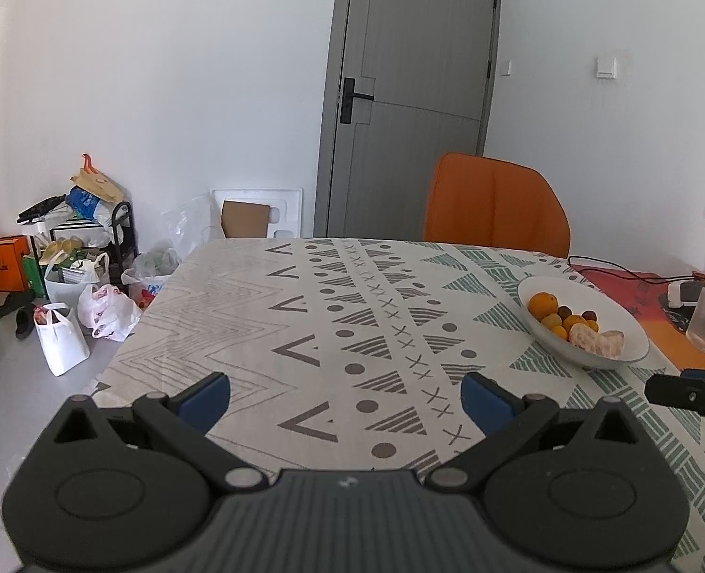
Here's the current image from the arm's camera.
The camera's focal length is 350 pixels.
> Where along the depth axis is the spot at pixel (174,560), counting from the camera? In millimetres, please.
35 mm.
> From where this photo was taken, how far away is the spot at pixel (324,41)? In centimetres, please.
137.7 cm.
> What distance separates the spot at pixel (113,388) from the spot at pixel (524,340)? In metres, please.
0.435 m.
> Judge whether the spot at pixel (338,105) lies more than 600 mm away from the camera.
Yes.
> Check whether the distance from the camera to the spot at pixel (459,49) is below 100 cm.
No.
